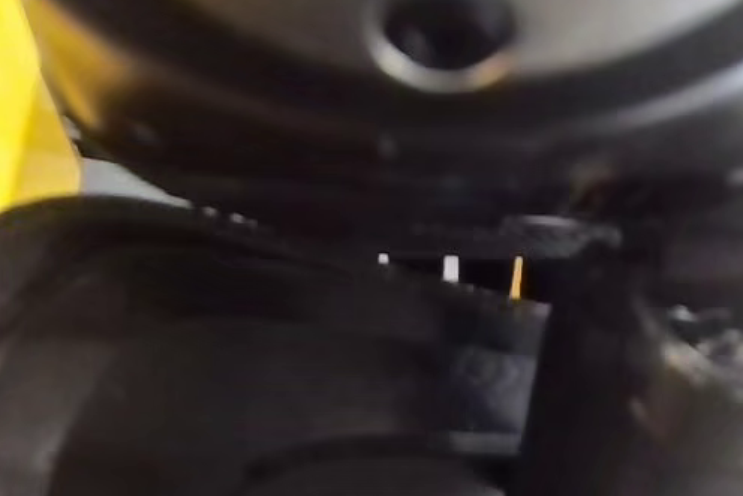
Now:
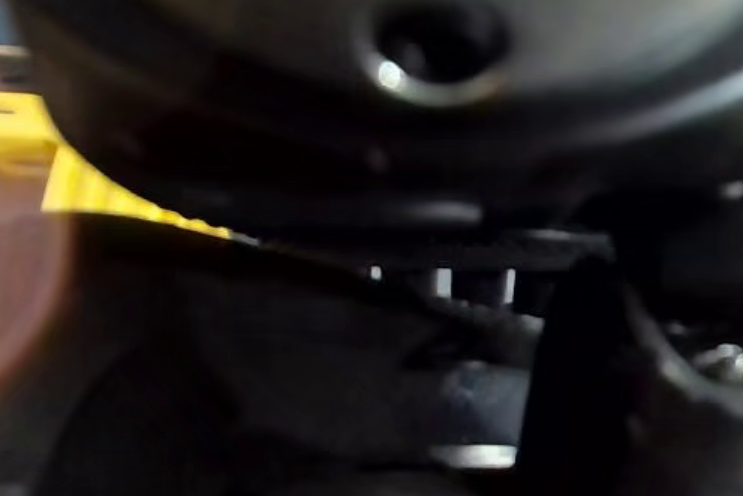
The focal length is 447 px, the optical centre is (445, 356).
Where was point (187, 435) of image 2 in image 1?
moved
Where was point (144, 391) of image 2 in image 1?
moved
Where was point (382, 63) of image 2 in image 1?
moved
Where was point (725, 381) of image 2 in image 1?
on the gripper
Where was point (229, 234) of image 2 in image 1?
moved
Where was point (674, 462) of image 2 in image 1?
on the gripper
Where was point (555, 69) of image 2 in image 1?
moved
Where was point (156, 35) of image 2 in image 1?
on the gripper
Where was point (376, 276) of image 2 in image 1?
moved
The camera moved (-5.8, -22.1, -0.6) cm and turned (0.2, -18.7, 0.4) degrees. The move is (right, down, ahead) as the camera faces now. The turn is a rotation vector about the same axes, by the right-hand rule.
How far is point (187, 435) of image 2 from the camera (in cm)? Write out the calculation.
In image 1: it moved, so can't triangulate
Estimated depth ≈ 9.4 cm
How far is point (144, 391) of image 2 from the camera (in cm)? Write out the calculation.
In image 1: it moved, so can't triangulate
Estimated depth ≈ 9.0 cm
